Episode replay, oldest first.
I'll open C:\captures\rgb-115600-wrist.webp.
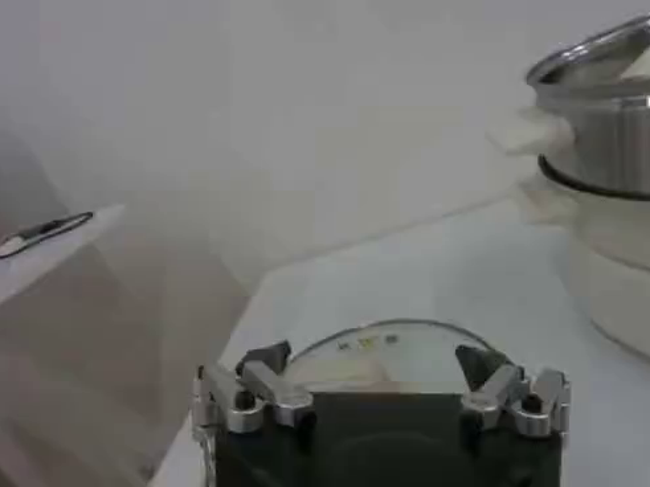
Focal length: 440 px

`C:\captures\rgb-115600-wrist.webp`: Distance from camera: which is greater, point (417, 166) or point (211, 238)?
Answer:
point (211, 238)
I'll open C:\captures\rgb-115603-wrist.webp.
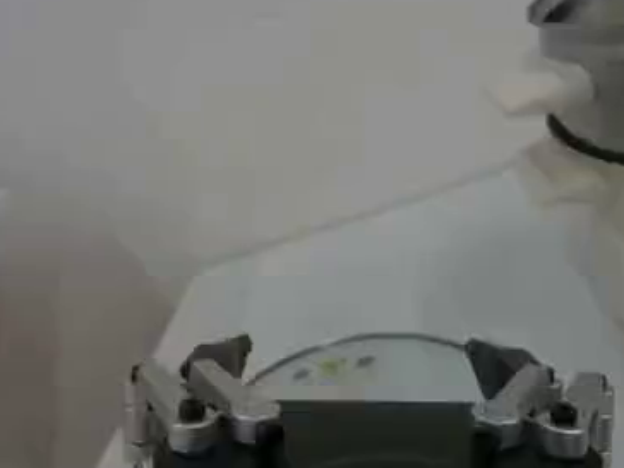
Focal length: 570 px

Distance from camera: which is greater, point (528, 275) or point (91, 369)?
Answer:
point (91, 369)
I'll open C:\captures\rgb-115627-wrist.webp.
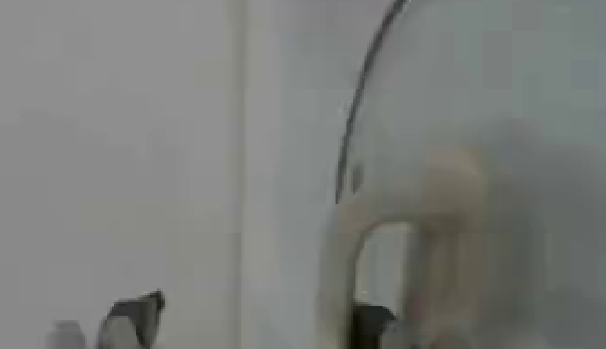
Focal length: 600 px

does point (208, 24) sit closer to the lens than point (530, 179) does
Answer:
no
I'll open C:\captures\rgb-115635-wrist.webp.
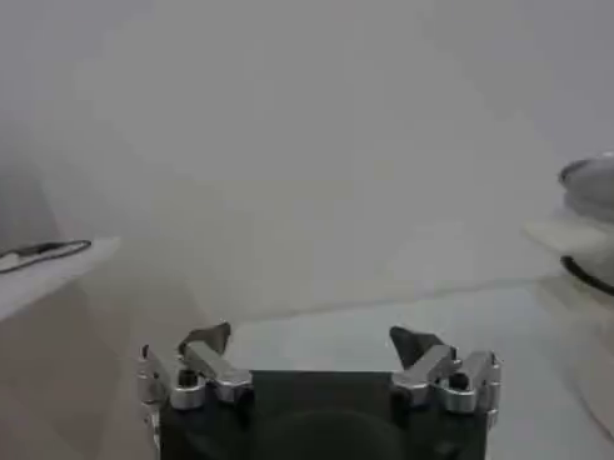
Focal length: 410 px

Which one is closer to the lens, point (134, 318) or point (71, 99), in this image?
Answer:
point (71, 99)
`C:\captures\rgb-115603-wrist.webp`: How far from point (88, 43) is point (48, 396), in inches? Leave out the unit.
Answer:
22.2
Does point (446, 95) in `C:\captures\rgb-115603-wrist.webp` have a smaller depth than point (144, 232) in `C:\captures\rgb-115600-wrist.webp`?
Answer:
yes
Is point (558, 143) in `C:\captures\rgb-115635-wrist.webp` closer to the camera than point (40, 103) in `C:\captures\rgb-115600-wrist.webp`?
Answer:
yes
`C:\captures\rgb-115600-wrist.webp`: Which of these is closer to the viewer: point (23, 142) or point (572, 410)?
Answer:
point (572, 410)
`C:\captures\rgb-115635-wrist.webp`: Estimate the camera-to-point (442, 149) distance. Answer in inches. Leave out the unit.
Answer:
24.8
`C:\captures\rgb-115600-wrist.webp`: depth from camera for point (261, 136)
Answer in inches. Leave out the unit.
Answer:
27.4
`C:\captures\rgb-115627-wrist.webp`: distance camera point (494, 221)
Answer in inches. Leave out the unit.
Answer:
9.4
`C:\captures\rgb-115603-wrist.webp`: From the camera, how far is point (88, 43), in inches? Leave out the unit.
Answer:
25.8
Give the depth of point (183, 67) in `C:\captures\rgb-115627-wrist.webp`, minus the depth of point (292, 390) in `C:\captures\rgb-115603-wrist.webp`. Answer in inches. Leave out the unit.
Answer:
4.4
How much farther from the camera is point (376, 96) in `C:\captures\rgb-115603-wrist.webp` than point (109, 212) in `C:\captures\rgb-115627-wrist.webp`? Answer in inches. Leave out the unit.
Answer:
3.8
